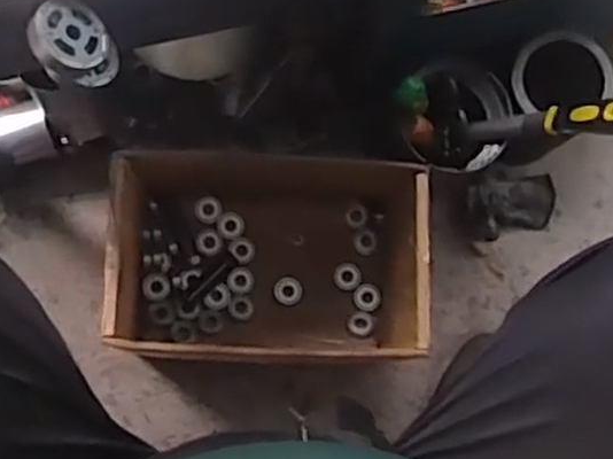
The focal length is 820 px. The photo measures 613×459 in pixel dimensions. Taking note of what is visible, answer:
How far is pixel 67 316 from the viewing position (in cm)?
94.2

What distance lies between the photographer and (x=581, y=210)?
1.036 metres

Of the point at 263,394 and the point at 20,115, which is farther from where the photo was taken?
the point at 263,394

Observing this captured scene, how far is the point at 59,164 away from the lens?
3.149 ft

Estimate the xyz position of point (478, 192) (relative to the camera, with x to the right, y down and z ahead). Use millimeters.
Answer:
(204, -44, 994)

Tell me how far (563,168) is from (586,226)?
3.08 inches

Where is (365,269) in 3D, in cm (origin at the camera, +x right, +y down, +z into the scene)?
(6.9, 4.6, 96.1)

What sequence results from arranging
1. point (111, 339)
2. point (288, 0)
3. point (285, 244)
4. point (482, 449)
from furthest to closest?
point (285, 244) > point (288, 0) > point (111, 339) > point (482, 449)

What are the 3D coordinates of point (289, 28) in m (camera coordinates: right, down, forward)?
(-0.018, -0.211, 0.870)

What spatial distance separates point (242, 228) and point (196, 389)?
209mm

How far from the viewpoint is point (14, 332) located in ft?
1.767

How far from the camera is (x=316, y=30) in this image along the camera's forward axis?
876mm

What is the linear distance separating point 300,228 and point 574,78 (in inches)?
13.68

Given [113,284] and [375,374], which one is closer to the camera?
[113,284]

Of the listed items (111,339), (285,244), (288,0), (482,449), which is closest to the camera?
(482,449)

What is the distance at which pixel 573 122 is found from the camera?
770 millimetres

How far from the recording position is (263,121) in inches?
38.28

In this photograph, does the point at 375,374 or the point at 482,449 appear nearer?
the point at 482,449

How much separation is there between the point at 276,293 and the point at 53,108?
322mm

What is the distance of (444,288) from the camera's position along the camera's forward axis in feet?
3.332

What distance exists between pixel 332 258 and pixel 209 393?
22.3cm

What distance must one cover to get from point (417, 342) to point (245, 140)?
0.336 meters

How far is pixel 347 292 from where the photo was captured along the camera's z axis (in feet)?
3.136
